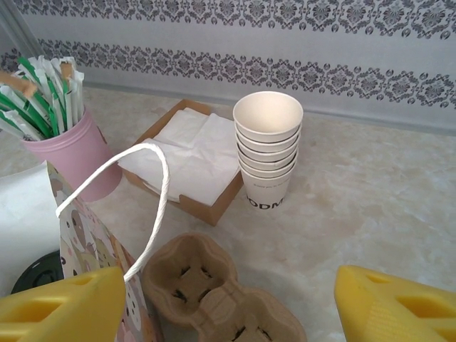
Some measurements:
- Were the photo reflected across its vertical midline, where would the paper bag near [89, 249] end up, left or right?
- Right.
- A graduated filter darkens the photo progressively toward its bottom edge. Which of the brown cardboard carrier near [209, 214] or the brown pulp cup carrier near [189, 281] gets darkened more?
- The brown pulp cup carrier.
